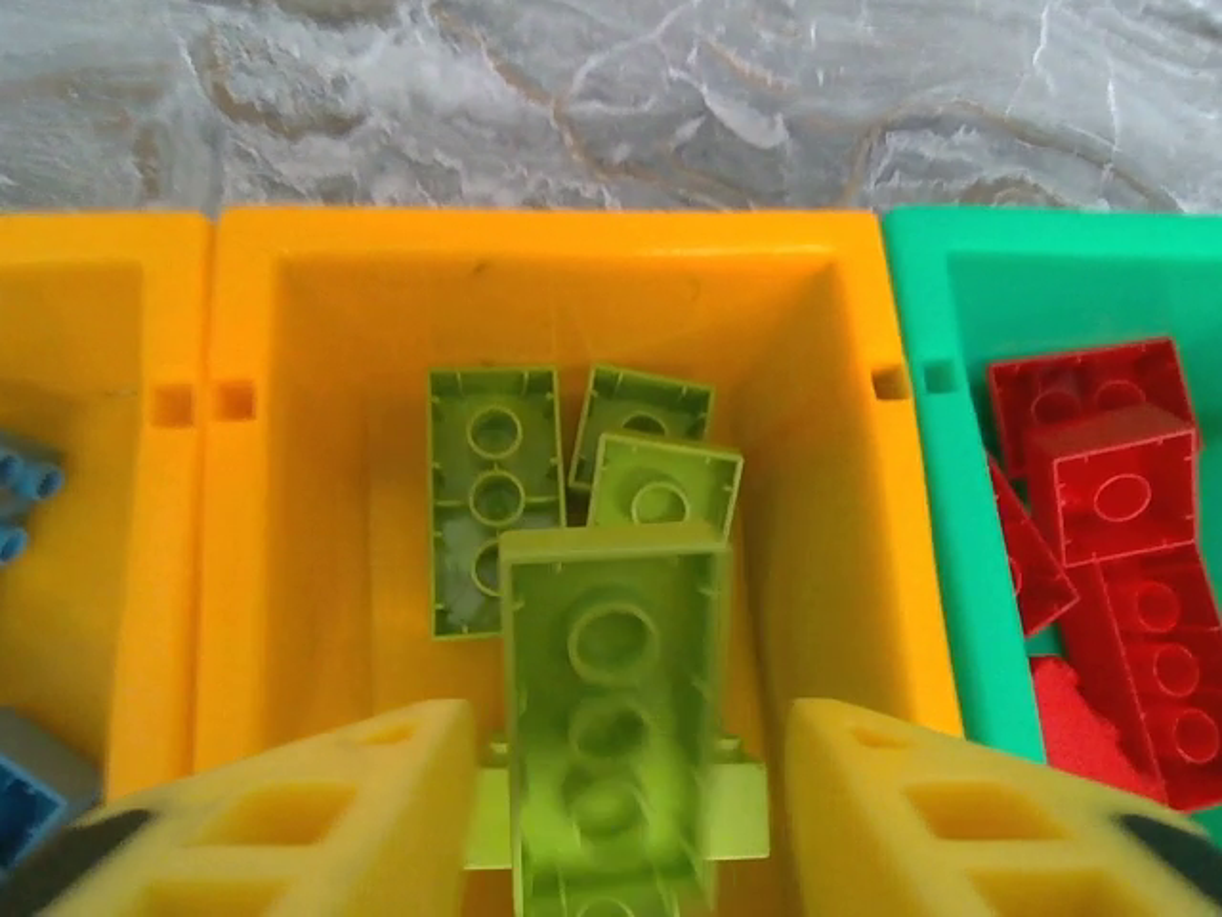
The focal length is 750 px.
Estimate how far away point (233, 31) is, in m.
0.220
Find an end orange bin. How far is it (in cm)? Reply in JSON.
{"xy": [766, 306], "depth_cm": 15.1}
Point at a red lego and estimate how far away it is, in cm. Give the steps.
Position in the image: (1037, 392)
Edge pixels: (995, 423), (1184, 385)
Apparent size = √((1184 − 995)² + (423 − 385)²) = 193 px
True size ≈ 4.9 cm
Depth = focal length × true size ÷ apparent size = 750 × 4.9 ÷ 193 = 19.0 cm
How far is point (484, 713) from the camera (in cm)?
18.3
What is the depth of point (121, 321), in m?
0.139
